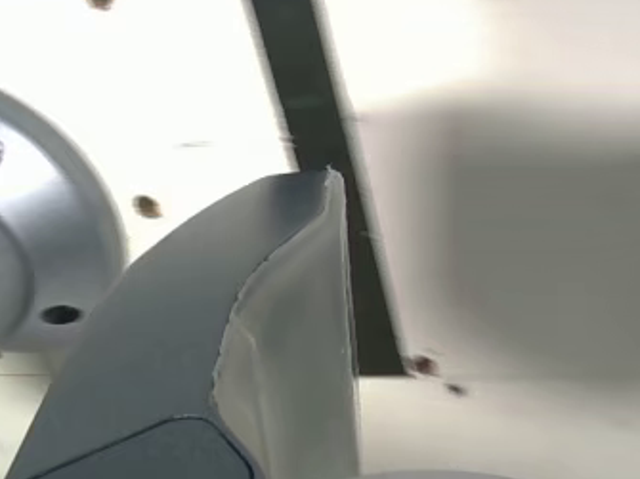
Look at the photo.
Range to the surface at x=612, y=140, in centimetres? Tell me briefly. Its depth is about 19.0 cm.
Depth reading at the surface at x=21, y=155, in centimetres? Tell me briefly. Roughly 22.7 cm from the viewpoint.
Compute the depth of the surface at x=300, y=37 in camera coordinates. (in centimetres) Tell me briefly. Approximately 19.6 cm.
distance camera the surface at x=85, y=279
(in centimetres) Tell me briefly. I'd estimate 24.8 cm.
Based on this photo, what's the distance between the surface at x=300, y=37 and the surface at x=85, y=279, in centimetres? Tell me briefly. Roughly 11.1 cm in a straight line.
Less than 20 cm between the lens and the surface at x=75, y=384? Yes
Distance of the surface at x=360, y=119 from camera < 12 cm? No
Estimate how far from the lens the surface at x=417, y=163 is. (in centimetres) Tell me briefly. 20.8 cm, roughly.
